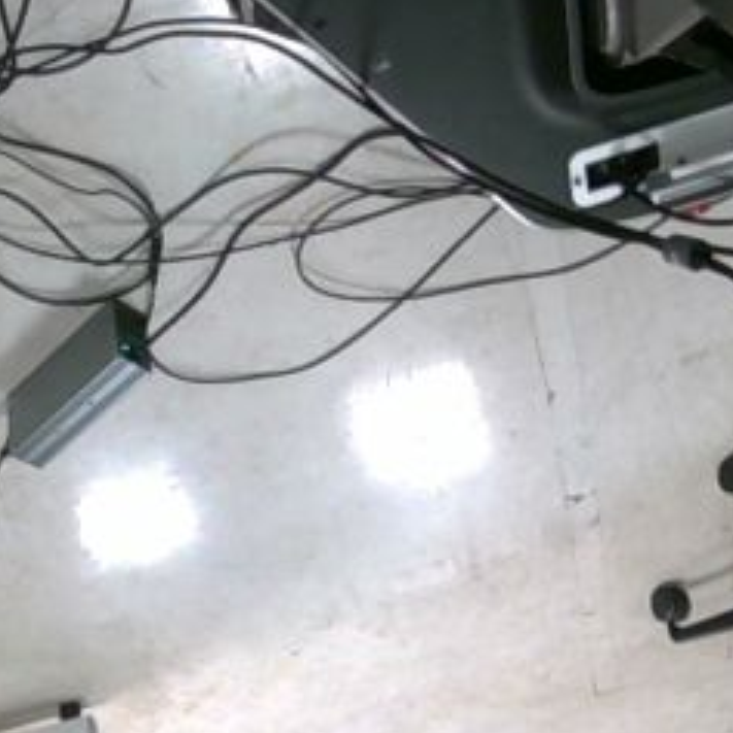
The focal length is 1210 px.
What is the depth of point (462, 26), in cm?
85.6
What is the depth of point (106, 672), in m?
2.02
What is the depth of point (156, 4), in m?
1.13
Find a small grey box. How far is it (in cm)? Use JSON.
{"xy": [75, 385], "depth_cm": 138.4}
